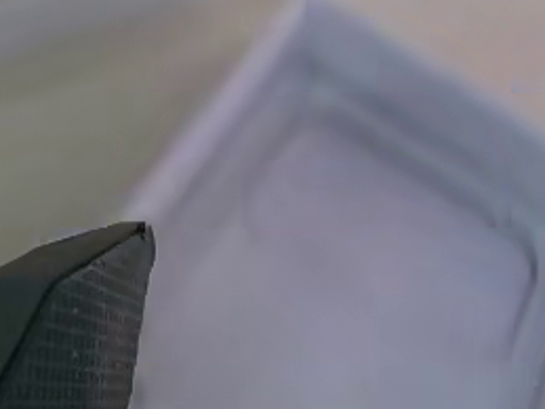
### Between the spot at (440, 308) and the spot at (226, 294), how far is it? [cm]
5.1 cm.

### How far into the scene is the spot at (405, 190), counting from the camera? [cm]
20.7 cm.

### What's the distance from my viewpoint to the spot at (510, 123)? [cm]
21.0 cm.

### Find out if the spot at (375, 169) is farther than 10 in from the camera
No.

